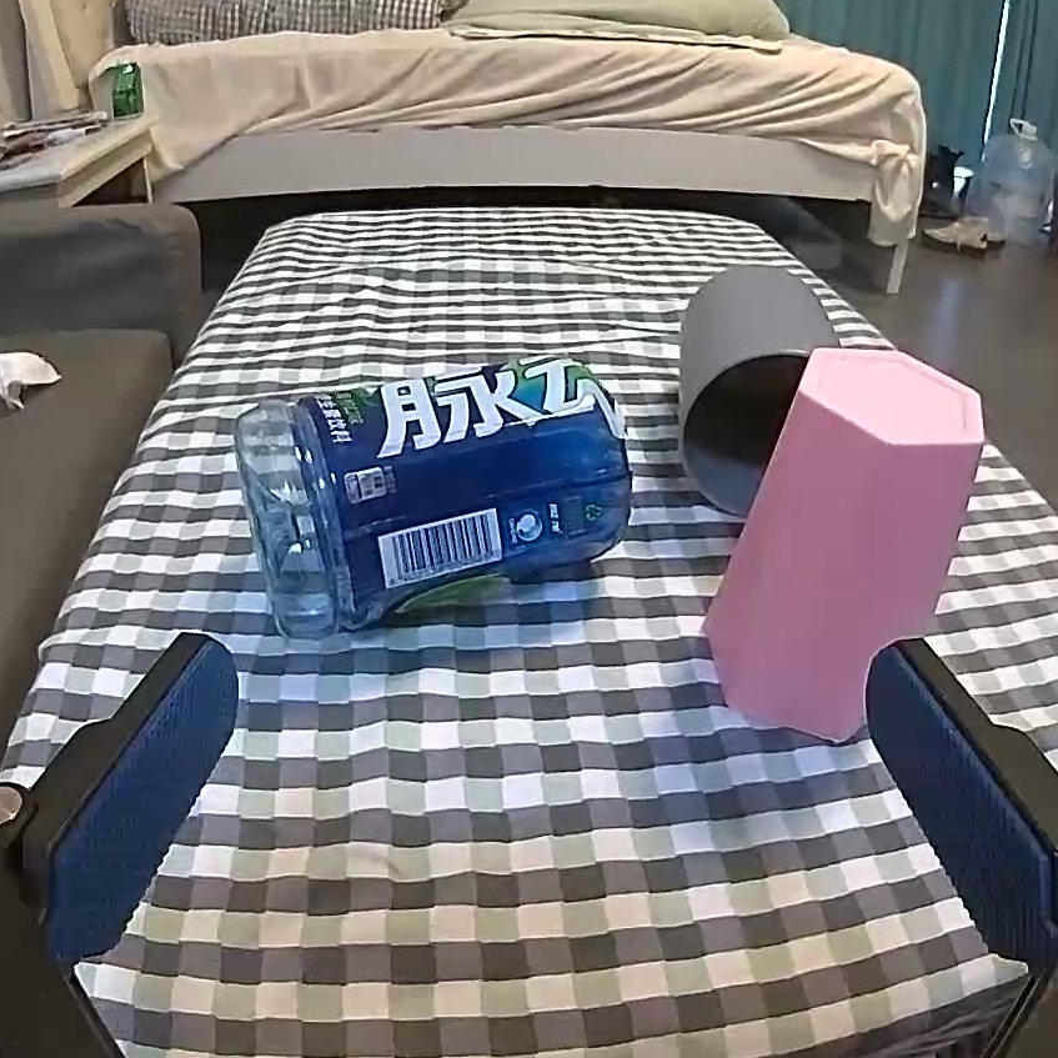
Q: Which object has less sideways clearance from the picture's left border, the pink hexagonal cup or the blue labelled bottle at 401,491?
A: the blue labelled bottle
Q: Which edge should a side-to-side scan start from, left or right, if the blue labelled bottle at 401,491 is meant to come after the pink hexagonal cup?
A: right
